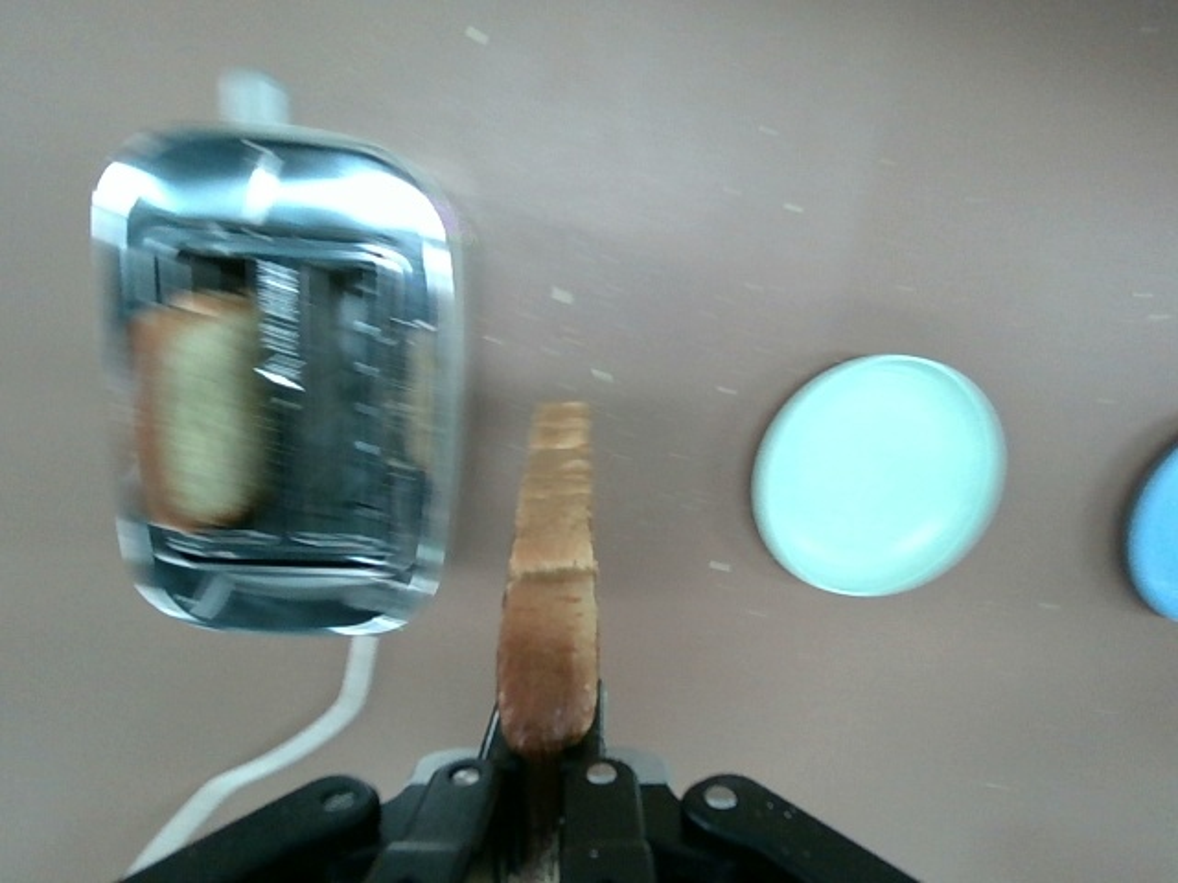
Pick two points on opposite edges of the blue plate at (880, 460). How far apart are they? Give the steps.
True span ≈ 20.0 cm
Edges: (878, 355), (878, 595)
Span in the image = 595 − 355 = 240 px
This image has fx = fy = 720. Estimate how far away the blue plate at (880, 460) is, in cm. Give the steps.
Distance from the camera = focal length × true span / span in the image = 720 × 20.0 / 240 = 60.0 cm
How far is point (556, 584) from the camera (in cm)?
13.9
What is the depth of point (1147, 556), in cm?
61.6
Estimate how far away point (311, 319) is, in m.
0.335
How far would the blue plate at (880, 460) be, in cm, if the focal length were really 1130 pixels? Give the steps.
Distance from the camera = focal length × true span / span in the image = 1130 × 20.0 / 240 = 94.2 cm
